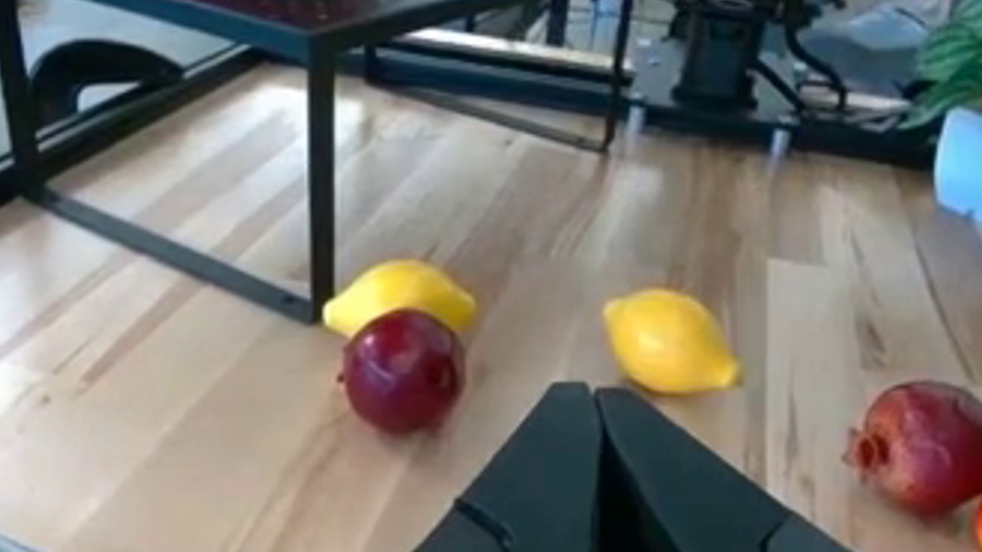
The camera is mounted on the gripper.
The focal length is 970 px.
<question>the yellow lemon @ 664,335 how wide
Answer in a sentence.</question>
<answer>I'd say 0.046 m.</answer>
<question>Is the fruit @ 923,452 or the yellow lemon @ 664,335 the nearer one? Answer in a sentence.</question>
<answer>That would be the fruit.</answer>
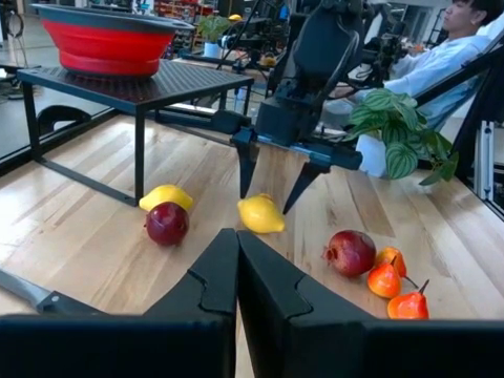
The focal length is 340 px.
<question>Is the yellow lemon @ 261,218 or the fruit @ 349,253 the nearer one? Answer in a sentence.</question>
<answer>That would be the fruit.</answer>
